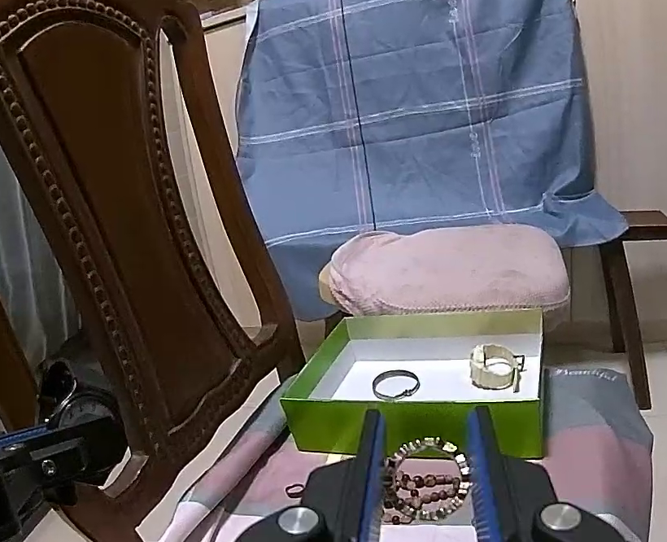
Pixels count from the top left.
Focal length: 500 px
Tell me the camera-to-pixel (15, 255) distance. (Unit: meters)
Roughly 1.38 meters.
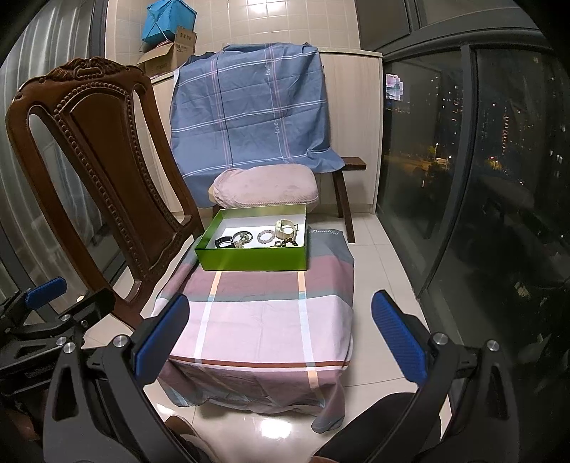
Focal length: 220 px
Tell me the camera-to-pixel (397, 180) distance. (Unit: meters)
Roughly 1.15 meters.
